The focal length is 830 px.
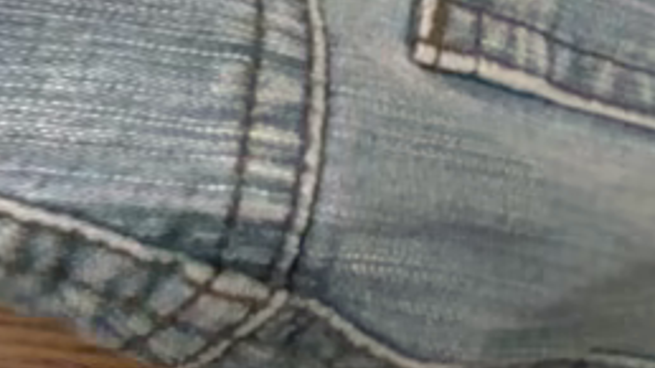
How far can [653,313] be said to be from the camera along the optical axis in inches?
5.87

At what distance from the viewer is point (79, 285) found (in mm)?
126

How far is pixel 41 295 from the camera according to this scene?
0.126 m

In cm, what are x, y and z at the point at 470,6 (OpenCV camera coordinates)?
(2.7, -3.3, 15.3)

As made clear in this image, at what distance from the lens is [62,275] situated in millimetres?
126

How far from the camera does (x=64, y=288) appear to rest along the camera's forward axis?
127 mm

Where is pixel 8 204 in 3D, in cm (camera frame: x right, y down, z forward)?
(-4.6, 0.3, 12.4)

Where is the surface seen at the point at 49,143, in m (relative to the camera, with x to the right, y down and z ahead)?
(-0.041, -0.006, 0.127)

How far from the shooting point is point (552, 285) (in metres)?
0.144

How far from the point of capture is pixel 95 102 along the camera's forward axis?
12.9cm

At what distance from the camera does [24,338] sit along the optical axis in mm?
127

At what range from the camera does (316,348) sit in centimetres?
13.3
